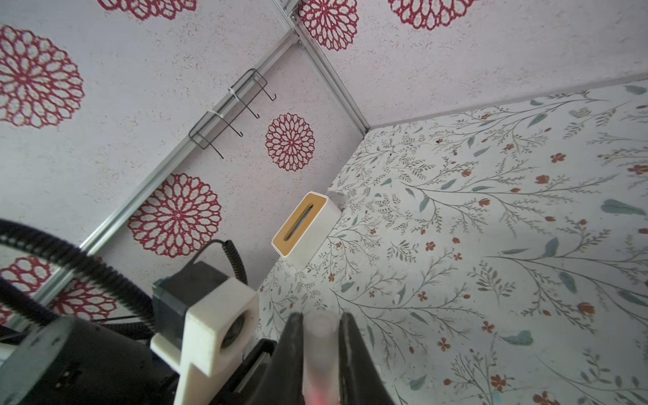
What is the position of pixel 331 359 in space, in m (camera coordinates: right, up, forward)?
(0.003, -0.054, 0.080)

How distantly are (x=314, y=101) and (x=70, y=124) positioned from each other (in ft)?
1.97

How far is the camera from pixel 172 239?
1.941 ft

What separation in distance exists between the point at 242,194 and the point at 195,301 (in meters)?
0.59

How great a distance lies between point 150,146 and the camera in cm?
54.6

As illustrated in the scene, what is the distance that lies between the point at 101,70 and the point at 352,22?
0.58 metres

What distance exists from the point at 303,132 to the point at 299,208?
255 millimetres

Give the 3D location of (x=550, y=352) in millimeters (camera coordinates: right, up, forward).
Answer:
(225, -143, 222)

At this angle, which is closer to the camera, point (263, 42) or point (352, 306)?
point (352, 306)

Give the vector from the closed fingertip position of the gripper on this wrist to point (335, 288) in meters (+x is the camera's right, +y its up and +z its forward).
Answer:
(0.028, -0.122, 0.362)

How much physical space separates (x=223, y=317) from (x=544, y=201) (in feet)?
1.32

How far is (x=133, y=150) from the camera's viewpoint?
532 mm

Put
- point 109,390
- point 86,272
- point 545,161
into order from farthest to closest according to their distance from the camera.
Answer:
point 545,161 → point 109,390 → point 86,272

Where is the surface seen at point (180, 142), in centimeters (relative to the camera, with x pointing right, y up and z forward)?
(-34.5, 12.5, 55.2)

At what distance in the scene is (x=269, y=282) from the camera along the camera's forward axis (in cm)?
62.0

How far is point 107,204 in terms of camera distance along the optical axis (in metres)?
0.52

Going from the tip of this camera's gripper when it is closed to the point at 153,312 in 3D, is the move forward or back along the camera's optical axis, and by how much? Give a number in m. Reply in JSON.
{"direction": "forward", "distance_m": 0.034}

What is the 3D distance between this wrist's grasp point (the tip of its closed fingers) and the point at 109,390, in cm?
15.9

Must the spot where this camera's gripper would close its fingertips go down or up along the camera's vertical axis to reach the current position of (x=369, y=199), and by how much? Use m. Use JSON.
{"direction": "up", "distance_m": 0.044}

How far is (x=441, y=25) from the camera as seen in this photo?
1.517 ft

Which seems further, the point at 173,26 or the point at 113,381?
the point at 173,26

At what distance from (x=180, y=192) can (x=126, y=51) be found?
31.4 centimetres

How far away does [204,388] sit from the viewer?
0.13 m

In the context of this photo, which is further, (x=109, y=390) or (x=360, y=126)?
(x=360, y=126)

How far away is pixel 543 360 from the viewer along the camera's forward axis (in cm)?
22.2

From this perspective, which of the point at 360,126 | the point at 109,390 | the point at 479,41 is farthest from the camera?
the point at 360,126

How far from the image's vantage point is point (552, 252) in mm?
267
